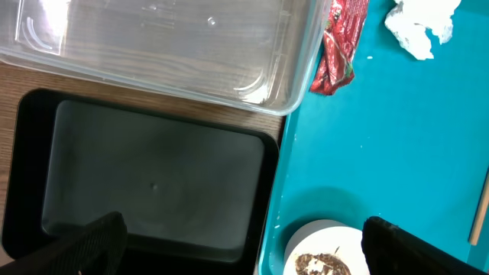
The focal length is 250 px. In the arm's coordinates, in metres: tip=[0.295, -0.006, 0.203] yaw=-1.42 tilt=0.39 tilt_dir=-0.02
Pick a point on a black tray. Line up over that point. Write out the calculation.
Black tray: pixel (179, 171)
Spot straight below the gripper: (232, 152)
Error right in the image ≈ -0.065 m
Error up in the image ≈ -0.024 m
Image right, in the arm's axes = (cos(yaw), sin(yaw)) = (cos(-1.42), sin(-1.42)) = (0.150, -0.989)
Image up, in the arm's axes = (-sin(yaw), cos(yaw)) = (0.989, 0.150)
Move = error right × image right + error up × image up = -0.065 × (0.150, -0.989) + (-0.024) × (0.989, 0.150) = (-0.033, 0.061) m
New position = tip + move = (0.295, -0.006) + (-0.033, 0.061) = (0.262, 0.055) m
Length of the move = √((-0.033)² + 0.061²) = 0.069 m
Lined up already (within 0.02 m)? 0.069 ≥ 0.02, so no
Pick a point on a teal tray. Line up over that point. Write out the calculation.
Teal tray: pixel (384, 156)
Spot straight below the gripper: (232, 152)
Error right in the image ≈ 0.193 m
Error up in the image ≈ -0.006 m
Image right, in the arm's axes = (cos(yaw), sin(yaw)) = (cos(-1.42), sin(-1.42)) = (0.150, -0.989)
Image up, in the arm's axes = (-sin(yaw), cos(yaw)) = (0.989, 0.150)
Move = error right × image right + error up × image up = 0.193 × (0.150, -0.989) + (-0.006) × (0.989, 0.150) = (0.023, -0.192) m
New position = tip + move = (0.295, -0.006) + (0.023, -0.192) = (0.318, -0.198) m
Length of the move = √(0.023² + (-0.192)²) = 0.193 m
Lined up already (within 0.02 m)? 0.193 ≥ 0.02, so no
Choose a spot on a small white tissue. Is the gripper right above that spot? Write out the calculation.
Small white tissue: pixel (416, 15)
Spot straight below the gripper: (232, 152)
Error right in the image ≈ 0.201 m
Error up in the image ≈ 0.156 m
Image right, in the arm's axes = (cos(yaw), sin(yaw)) = (cos(-1.42), sin(-1.42)) = (0.150, -0.989)
Image up, in the arm's axes = (-sin(yaw), cos(yaw)) = (0.989, 0.150)
Move = error right × image right + error up × image up = 0.201 × (0.150, -0.989) + 0.156 × (0.989, 0.150) = (0.184, -0.175) m
New position = tip + move = (0.295, -0.006) + (0.184, -0.175) = (0.479, -0.181) m
Length of the move = √(0.184² + (-0.175)²) = 0.254 m
Lined up (within 0.02 m)? 0.254 ≥ 0.02, so no
